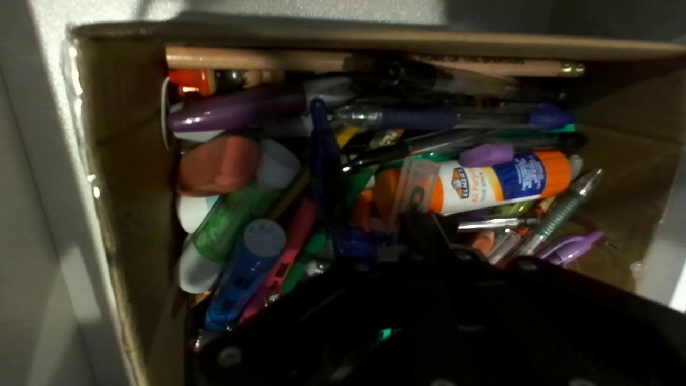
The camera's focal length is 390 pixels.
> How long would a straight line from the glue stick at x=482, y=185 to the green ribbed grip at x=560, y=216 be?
about 5.6 cm
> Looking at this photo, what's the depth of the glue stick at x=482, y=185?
about 18.9 cm
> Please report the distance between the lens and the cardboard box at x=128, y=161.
about 12.4 cm
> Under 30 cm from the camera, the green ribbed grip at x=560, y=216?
yes
